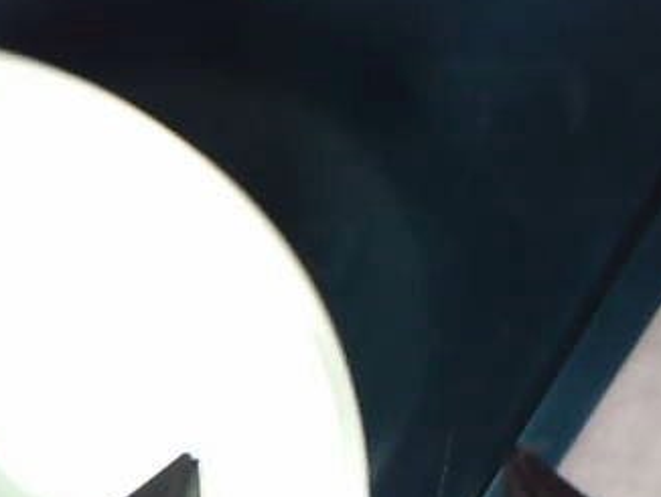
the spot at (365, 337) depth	18.7 cm
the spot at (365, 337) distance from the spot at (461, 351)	2.0 cm
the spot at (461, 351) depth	18.4 cm
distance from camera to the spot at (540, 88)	17.3 cm
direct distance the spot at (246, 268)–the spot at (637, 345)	9.1 cm
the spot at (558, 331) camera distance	17.9 cm
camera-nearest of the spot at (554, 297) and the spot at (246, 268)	the spot at (246, 268)
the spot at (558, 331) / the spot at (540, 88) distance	4.7 cm
